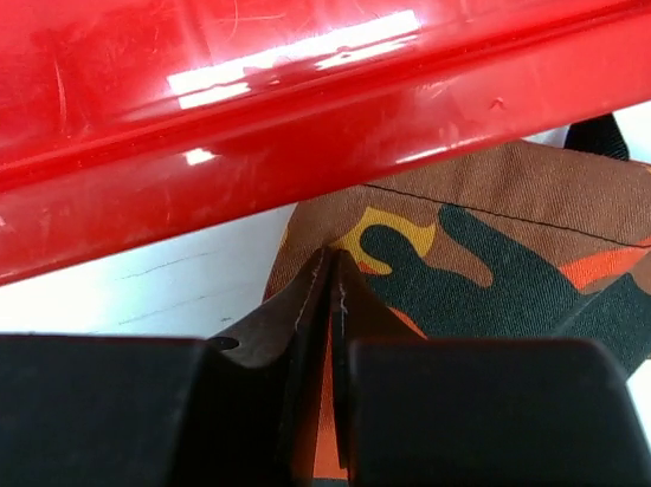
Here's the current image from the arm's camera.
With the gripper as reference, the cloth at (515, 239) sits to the right.
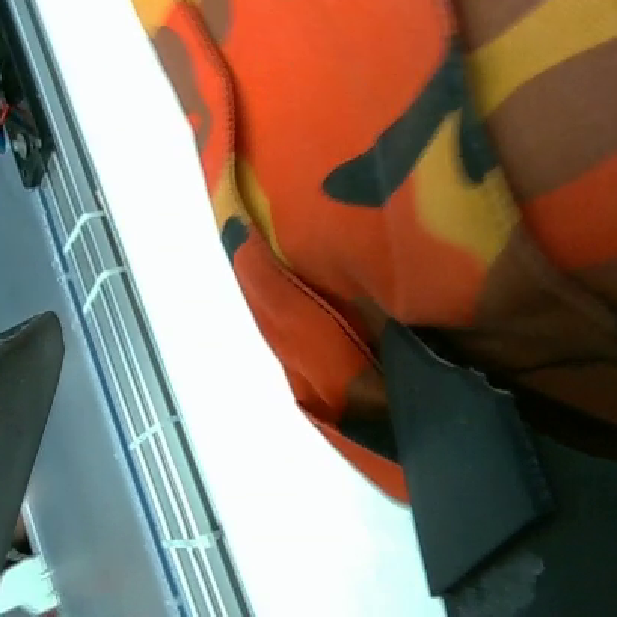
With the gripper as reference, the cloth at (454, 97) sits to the right.
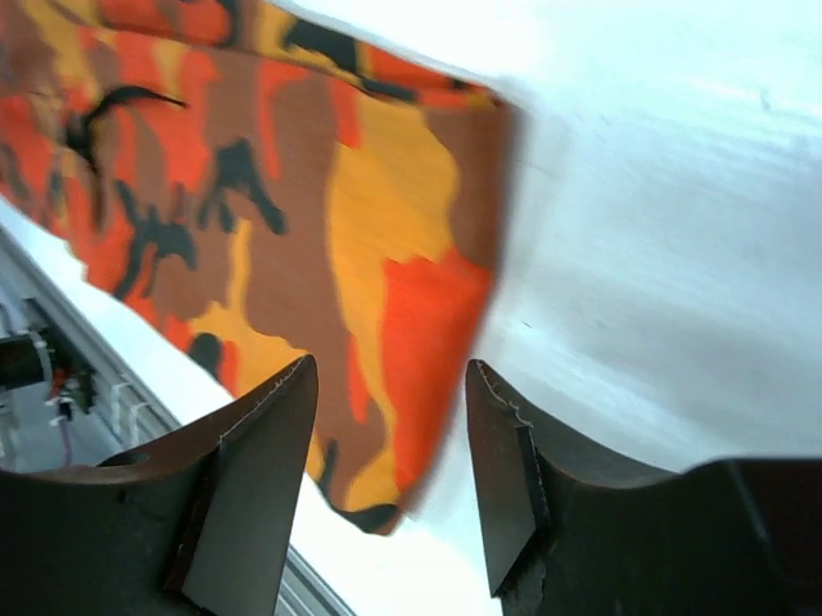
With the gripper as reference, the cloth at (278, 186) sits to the left.
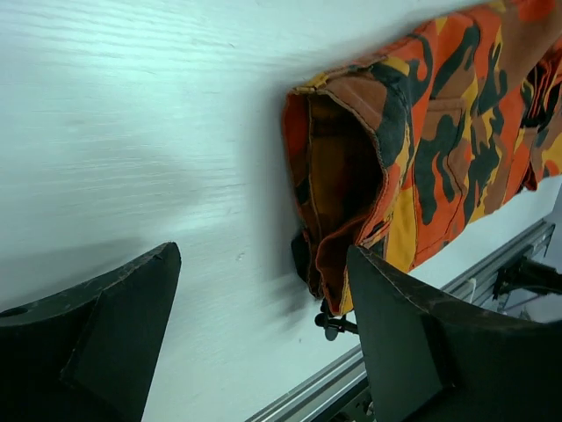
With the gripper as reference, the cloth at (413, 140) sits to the right.
